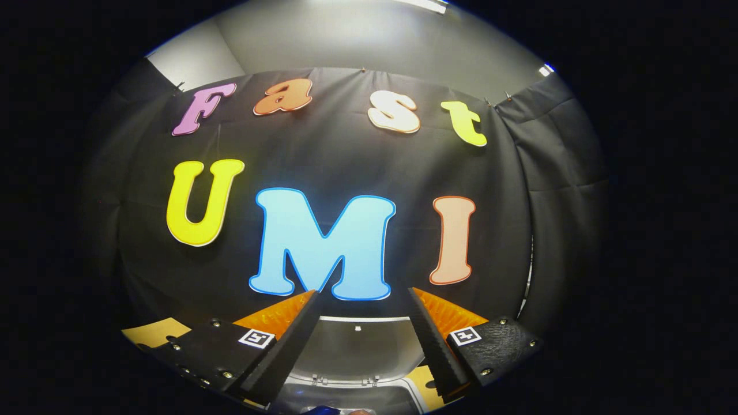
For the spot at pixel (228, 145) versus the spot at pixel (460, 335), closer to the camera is the spot at pixel (460, 335).
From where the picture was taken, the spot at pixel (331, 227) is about 407 mm away.
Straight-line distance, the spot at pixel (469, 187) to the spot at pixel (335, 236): 425 mm.
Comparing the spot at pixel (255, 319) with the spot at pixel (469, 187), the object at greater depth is the spot at pixel (469, 187).
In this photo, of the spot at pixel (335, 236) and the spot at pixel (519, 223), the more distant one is the spot at pixel (519, 223).
